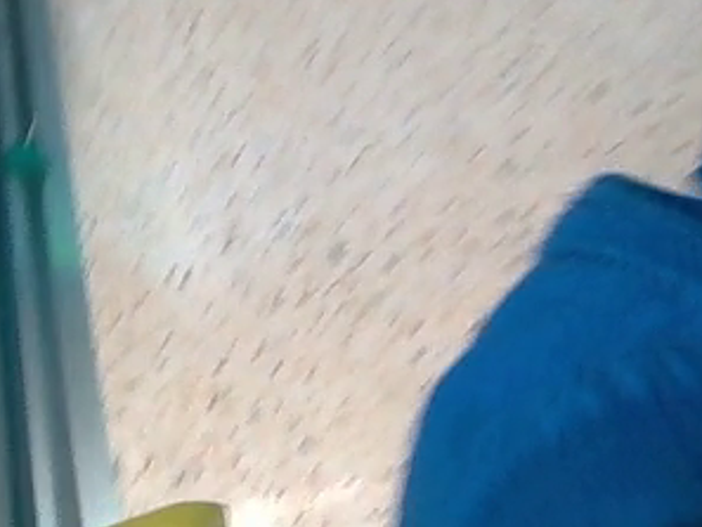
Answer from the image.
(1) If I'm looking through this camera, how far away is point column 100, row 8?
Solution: 37.5 centimeters
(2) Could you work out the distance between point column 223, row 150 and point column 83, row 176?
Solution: 5.7 centimeters
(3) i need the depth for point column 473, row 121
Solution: 28.8 centimeters
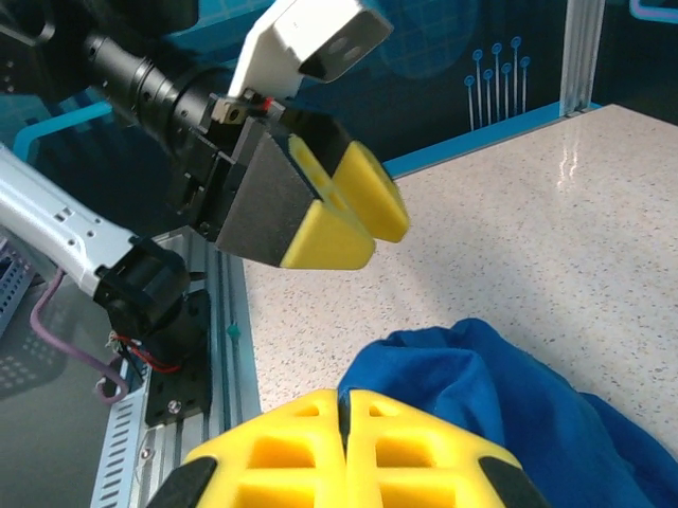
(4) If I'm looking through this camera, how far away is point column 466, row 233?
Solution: 55.8 centimeters
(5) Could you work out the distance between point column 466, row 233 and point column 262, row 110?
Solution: 41.4 centimeters
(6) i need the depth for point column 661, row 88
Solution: 63.8 centimeters
